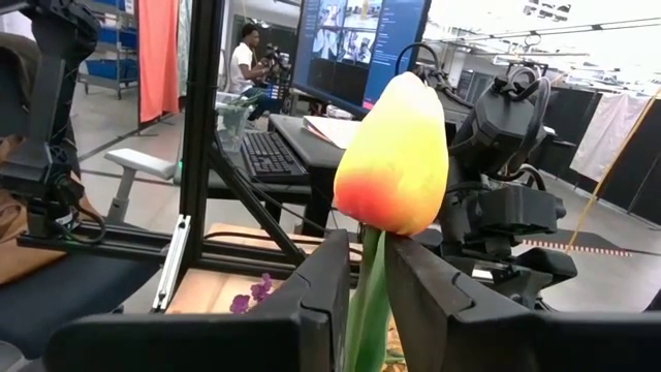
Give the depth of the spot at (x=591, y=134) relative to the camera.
522.5 centimeters

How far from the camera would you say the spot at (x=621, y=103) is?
493.0 centimeters

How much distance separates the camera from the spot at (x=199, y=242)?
60.9 centimeters

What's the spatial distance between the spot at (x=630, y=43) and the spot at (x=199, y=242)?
643.1 centimeters

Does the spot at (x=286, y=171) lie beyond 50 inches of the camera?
nope

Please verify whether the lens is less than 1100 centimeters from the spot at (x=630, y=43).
yep

